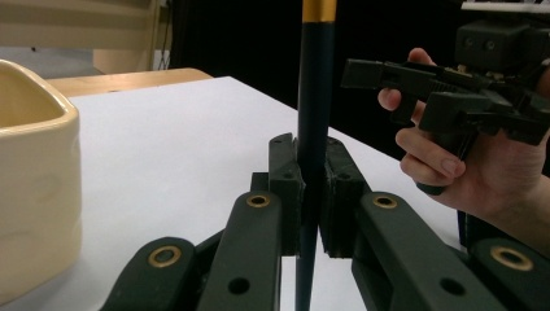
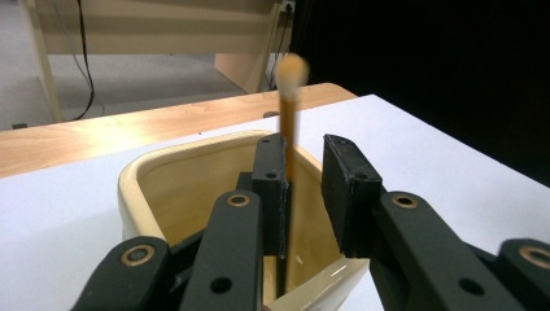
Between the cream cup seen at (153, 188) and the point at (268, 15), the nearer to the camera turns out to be the cream cup seen at (153, 188).
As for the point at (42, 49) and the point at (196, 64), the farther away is the point at (196, 64).
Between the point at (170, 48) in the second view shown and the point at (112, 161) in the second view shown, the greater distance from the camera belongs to the point at (170, 48) in the second view shown.
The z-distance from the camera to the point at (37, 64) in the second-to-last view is 183.6cm.
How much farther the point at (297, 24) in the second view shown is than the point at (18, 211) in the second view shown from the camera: 120.6cm.
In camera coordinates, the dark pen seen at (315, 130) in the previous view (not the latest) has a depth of 8.5cm.
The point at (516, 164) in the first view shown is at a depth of 21.8cm.
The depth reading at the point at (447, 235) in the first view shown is 35.5cm.
